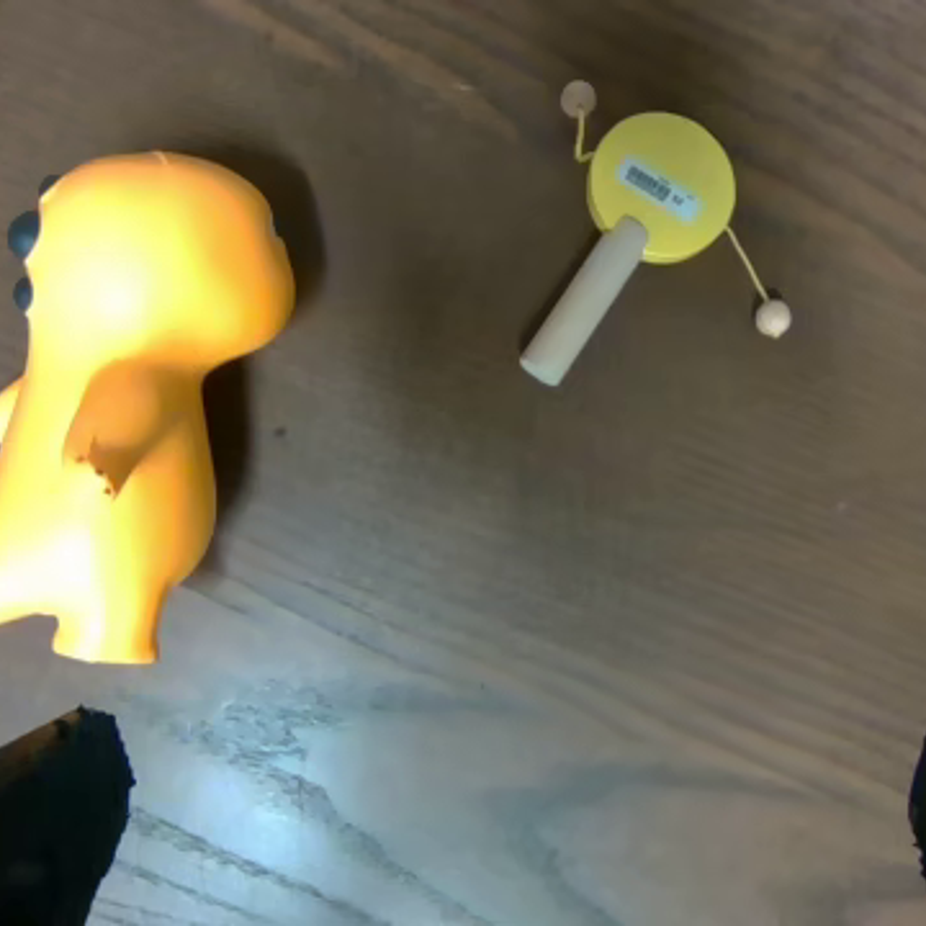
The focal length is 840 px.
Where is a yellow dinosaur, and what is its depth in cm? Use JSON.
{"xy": [155, 258], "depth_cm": 21.2}
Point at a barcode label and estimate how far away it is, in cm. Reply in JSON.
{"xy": [636, 176], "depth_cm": 27.4}
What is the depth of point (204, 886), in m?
0.27
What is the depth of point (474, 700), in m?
0.28
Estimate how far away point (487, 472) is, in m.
0.28
